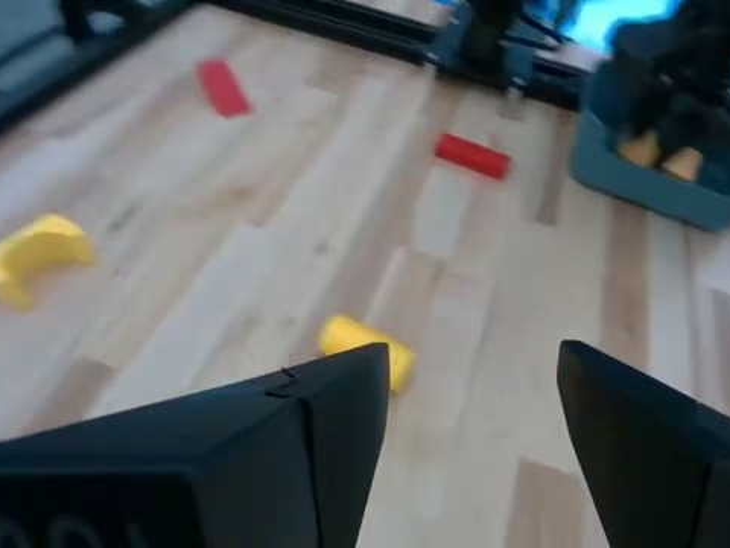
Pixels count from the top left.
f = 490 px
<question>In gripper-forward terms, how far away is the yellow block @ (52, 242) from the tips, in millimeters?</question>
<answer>238 millimeters more.</answer>
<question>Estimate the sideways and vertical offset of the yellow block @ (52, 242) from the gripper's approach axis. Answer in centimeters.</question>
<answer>Shift 27.8 centimeters to the left and 3.9 centimeters down.</answer>
